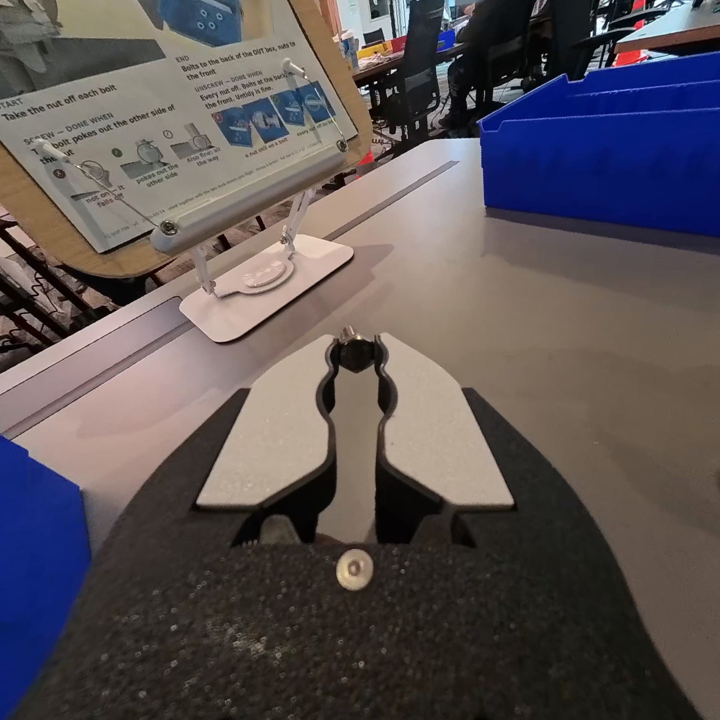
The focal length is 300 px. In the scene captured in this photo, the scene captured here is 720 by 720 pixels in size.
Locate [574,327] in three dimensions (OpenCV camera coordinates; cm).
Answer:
(17.8, -2.7, 25.1)

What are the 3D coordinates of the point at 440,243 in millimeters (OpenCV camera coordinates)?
(105, -152, 393)

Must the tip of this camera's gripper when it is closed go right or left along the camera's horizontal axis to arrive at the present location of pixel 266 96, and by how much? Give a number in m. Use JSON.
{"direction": "left", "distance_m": 0.089}

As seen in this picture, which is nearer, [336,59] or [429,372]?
[429,372]

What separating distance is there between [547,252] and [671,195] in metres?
0.107

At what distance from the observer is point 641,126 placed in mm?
265

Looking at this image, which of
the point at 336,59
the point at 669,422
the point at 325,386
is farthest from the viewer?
the point at 336,59

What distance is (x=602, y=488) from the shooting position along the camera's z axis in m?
0.169

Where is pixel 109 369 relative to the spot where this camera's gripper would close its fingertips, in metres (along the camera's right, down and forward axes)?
(-0.302, 0.021, 0.223)

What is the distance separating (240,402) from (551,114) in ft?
2.009

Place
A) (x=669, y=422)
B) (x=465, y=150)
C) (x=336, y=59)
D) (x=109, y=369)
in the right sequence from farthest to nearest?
(x=465, y=150) > (x=109, y=369) > (x=336, y=59) > (x=669, y=422)

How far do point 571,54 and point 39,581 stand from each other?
2426 mm

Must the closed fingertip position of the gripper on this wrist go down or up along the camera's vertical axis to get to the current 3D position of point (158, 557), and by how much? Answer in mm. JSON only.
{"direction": "down", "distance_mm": 45}

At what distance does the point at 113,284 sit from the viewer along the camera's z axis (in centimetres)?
154.6

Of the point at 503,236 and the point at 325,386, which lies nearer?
the point at 325,386

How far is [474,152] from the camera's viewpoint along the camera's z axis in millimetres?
609

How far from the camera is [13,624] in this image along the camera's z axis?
0.134m

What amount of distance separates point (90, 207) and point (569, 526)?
33.4cm

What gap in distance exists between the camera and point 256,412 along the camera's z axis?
8.5 centimetres

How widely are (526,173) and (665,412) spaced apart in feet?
1.016

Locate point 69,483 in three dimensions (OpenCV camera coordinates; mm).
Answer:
(-231, 98, 240)

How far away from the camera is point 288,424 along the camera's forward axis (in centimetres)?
8.1

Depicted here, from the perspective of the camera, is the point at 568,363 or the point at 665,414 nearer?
the point at 665,414

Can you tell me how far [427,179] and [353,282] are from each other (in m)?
0.332

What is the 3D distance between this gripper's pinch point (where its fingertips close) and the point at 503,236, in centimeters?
32.2

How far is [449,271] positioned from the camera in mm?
346

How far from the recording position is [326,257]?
0.433 metres
